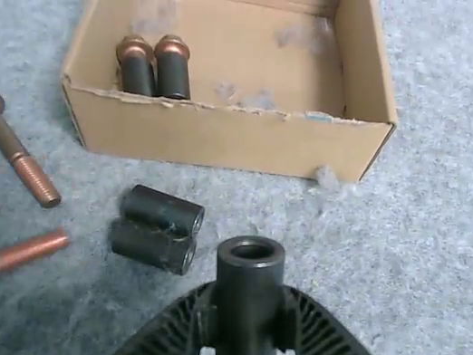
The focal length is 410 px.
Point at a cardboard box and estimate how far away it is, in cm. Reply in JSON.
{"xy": [293, 97], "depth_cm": 25.8}
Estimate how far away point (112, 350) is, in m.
0.17
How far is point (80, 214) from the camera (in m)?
0.19
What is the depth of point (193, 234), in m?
0.19
